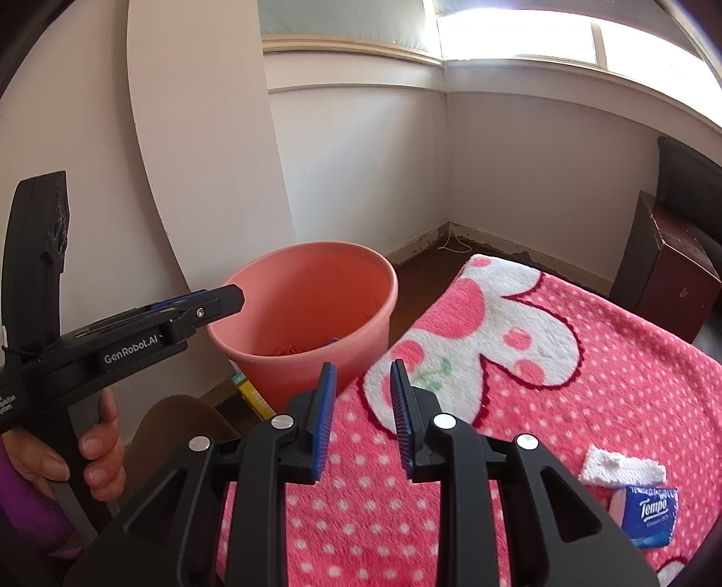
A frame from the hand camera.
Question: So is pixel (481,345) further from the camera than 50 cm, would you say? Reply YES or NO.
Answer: NO

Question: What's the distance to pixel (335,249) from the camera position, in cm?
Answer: 39.1

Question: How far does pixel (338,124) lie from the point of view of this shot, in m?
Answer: 0.817

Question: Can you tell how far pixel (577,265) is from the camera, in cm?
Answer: 103.6

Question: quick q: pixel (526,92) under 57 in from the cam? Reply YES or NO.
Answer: YES

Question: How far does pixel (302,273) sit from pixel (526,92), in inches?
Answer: 46.2

